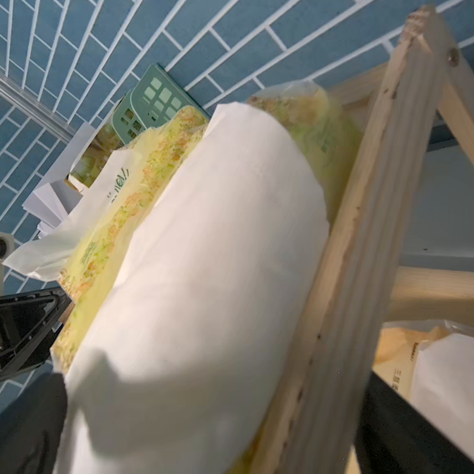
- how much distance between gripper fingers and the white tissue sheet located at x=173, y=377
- About 2.0 cm from the white tissue sheet located at x=173, y=377.
